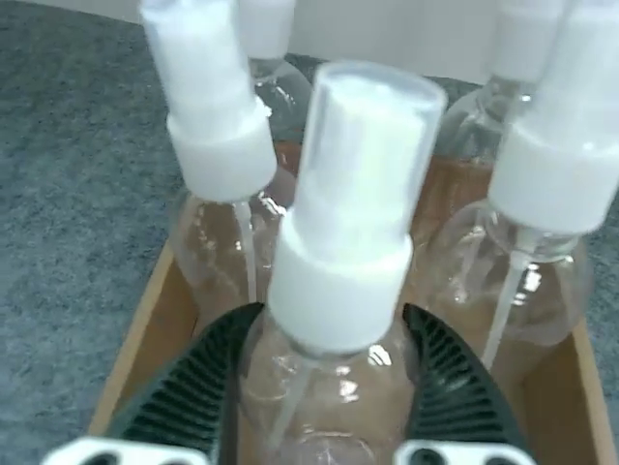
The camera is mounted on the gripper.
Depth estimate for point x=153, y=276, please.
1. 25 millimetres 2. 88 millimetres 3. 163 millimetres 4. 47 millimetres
3. 163 millimetres

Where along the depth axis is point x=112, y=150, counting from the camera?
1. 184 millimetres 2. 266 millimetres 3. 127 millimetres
2. 266 millimetres

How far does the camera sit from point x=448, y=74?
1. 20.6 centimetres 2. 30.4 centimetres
2. 30.4 centimetres

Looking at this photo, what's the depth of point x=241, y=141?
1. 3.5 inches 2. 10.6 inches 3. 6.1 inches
1. 3.5 inches

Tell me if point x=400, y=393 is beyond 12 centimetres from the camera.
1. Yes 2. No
2. No

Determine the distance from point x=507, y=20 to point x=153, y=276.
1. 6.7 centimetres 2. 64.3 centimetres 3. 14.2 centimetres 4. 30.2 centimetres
3. 14.2 centimetres

